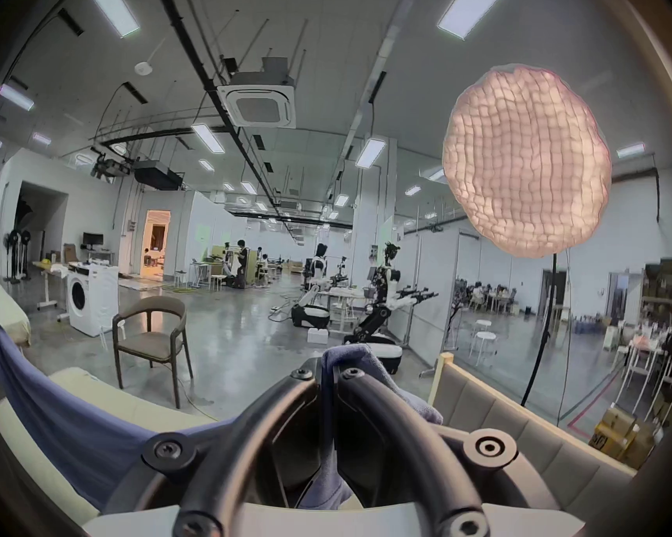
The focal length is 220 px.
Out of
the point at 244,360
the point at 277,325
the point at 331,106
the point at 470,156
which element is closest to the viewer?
the point at 470,156

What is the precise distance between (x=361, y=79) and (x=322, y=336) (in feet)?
16.621

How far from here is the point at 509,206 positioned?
2.551ft

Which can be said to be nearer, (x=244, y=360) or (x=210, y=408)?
(x=210, y=408)

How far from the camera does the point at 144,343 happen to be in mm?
1218

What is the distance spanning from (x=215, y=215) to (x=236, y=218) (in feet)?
2.896

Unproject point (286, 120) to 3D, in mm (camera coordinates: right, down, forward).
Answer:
(-731, -2228, 2805)

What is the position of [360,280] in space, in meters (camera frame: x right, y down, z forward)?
(0.648, 0.311, 5.958)

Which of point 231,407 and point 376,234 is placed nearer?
point 231,407

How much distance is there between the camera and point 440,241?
107.08 inches

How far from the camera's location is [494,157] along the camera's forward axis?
0.740m

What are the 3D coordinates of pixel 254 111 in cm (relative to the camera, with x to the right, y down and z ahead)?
(-116.7, -226.0, 255.0)

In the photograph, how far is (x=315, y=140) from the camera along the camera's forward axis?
626.4 centimetres

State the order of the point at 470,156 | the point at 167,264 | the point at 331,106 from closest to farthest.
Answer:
the point at 470,156, the point at 331,106, the point at 167,264

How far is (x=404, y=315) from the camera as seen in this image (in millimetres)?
3509

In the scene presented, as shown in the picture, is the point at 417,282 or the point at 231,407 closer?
the point at 231,407

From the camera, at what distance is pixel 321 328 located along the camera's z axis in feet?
12.438

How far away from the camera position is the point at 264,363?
2.380 m

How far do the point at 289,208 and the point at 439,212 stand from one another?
6196 millimetres

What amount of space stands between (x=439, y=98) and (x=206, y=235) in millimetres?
7980

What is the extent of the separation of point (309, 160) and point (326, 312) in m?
5.811

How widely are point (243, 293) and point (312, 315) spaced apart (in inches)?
130.78

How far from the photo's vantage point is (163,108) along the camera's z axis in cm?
395.4
